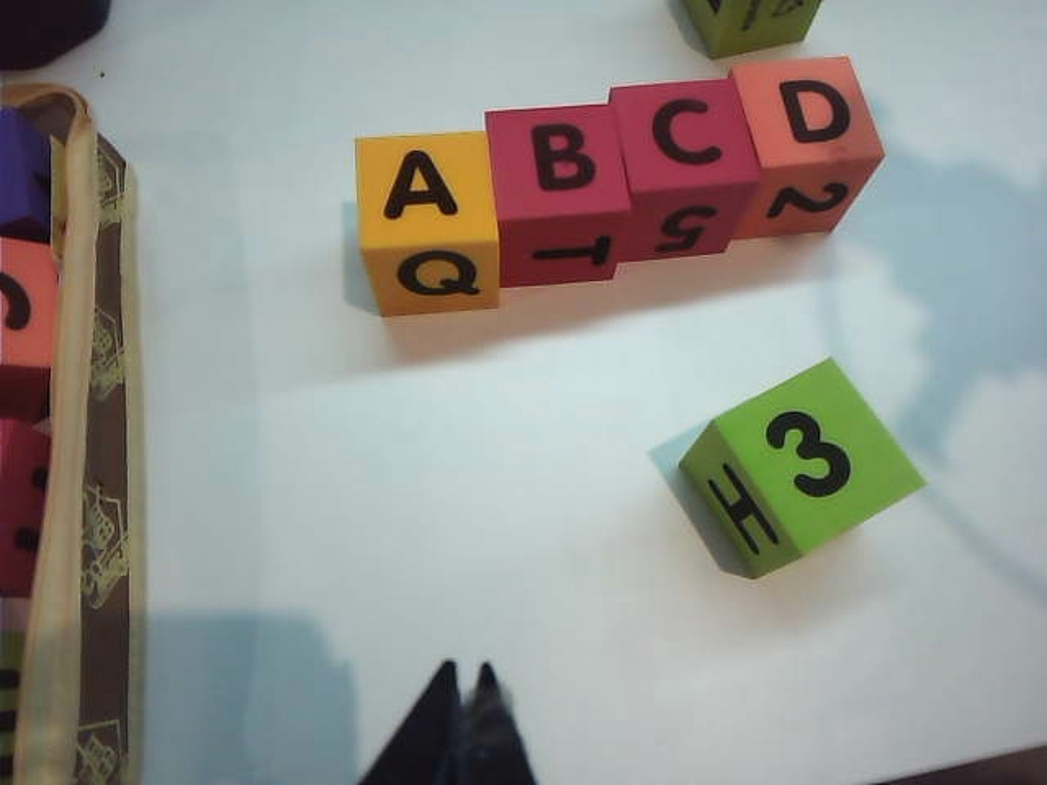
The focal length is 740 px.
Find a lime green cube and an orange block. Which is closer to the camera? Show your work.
Lime green cube: pixel (732, 25), depth ≈ 35.2 cm
Orange block: pixel (815, 139), depth ≈ 29.1 cm
Depths: 29.1 < 35.2
Answer: orange block
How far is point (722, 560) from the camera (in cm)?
27.9
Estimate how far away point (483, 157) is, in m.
0.281
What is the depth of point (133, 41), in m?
0.361
